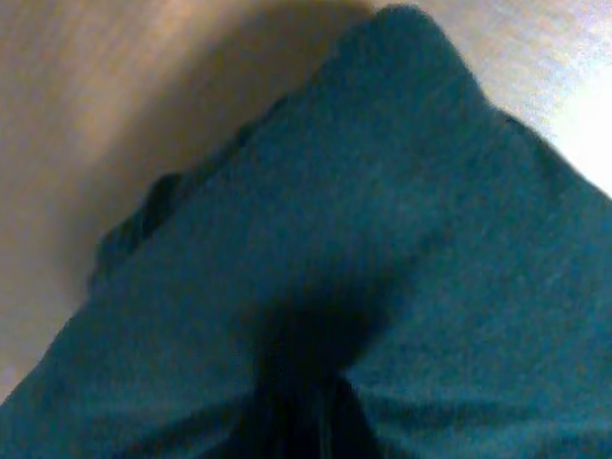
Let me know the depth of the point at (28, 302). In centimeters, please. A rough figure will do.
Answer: 12 cm
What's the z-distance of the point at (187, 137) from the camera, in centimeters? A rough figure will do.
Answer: 10 cm
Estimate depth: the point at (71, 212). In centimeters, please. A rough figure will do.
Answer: 11 cm
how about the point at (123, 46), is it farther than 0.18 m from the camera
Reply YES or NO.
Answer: NO
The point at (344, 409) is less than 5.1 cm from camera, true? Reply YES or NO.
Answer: NO
